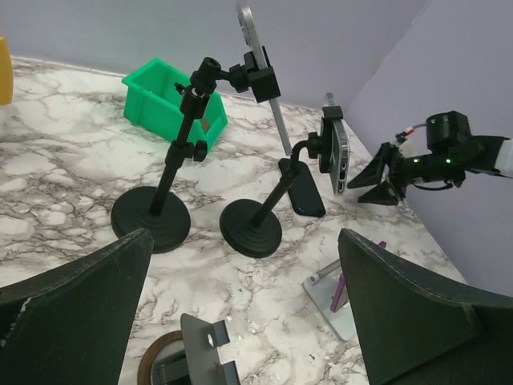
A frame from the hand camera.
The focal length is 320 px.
The fingertips lie closer to one of the phone near (244, 15) and the low round stand near (250, 226): the phone.
